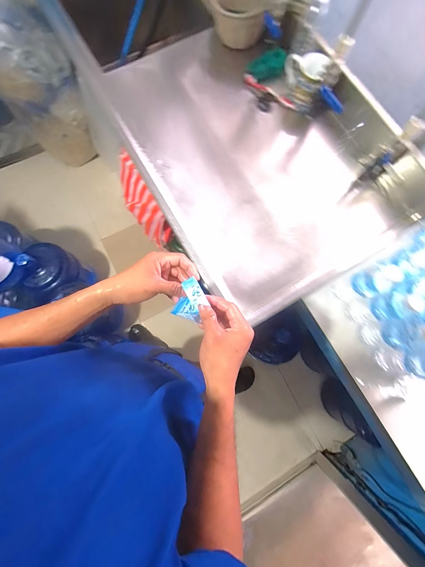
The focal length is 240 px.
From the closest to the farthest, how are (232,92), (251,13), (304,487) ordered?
(251,13) < (232,92) < (304,487)

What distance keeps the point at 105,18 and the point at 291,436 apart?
7.243 ft

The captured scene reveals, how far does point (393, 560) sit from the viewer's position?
55.63 inches

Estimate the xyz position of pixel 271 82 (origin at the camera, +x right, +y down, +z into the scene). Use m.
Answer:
(0.179, -0.609, 0.739)

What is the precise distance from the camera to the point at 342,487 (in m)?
1.172

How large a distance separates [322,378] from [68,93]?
1.913 meters

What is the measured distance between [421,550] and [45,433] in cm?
123.4

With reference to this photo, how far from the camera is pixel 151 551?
0.169 meters

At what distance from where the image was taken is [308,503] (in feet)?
4.293

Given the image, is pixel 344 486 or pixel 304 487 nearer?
pixel 344 486

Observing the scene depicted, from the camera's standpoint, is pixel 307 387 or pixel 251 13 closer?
pixel 251 13

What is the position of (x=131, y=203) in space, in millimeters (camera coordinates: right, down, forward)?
(-372, -368, 1122)

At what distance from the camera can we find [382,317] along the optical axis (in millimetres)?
544

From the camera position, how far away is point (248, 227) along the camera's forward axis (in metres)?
0.689

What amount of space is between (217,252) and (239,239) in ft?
0.236

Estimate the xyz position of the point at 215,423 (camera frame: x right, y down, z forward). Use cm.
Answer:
(0.5, 18.8, 32.8)

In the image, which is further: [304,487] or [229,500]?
[304,487]

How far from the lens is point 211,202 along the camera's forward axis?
26.98 inches

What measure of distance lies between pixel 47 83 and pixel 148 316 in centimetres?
117.3

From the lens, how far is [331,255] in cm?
67.8

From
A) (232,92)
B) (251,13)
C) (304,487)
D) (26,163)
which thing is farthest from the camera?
(26,163)

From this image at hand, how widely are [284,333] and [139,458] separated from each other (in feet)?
2.874

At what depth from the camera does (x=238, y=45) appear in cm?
74.3
